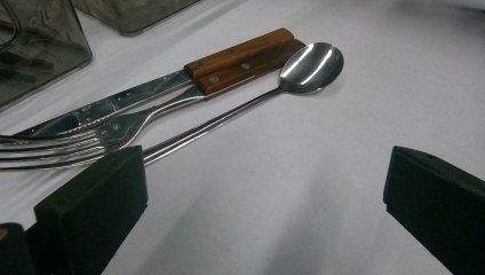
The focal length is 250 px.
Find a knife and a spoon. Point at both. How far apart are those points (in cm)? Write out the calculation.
Knife: pixel (89, 115), depth ≈ 14.4 cm
Spoon: pixel (312, 69), depth ≈ 17.9 cm
Offset in the image plane ≈ 14.4 cm
Depth offset = 17.9 - 14.4 = 3.5 cm
Distance = √(offset in the image plane² + depth offset²) = √(14.4² + 3.5²) = 14.8 cm
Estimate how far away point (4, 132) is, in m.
0.134
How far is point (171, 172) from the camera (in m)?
0.132
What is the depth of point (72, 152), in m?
0.129
